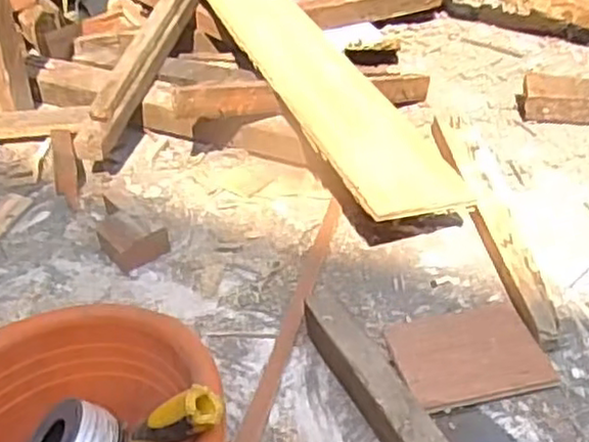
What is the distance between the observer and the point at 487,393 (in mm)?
723

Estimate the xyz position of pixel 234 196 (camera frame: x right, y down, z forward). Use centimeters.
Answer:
(-8.3, -3.3, 101.4)

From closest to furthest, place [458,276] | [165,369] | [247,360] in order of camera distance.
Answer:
[165,369]
[247,360]
[458,276]

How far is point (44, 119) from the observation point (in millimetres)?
1137

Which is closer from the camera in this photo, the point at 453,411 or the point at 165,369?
the point at 165,369

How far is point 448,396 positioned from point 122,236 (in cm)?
43.3

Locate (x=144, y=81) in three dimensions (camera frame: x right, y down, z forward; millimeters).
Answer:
(-228, -212, 1113)

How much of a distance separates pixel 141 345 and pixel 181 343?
4.2cm

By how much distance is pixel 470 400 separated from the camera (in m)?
0.72

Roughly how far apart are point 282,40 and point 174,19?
21.3 centimetres

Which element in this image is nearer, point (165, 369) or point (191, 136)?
point (165, 369)

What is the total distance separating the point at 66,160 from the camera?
3.460ft

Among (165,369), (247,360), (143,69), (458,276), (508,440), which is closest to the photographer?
(165,369)

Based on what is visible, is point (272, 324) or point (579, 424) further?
point (272, 324)

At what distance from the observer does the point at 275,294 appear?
0.86 metres

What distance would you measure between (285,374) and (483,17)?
1.04 metres

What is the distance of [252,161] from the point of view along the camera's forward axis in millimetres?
1076

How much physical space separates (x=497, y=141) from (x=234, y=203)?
424 mm

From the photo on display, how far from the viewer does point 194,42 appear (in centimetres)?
131.0

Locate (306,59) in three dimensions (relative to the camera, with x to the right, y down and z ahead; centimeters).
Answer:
(1.8, -23.5, 105.8)

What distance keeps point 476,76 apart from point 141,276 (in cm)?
73.1

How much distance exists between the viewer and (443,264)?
2.976 ft

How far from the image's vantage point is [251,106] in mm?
1020
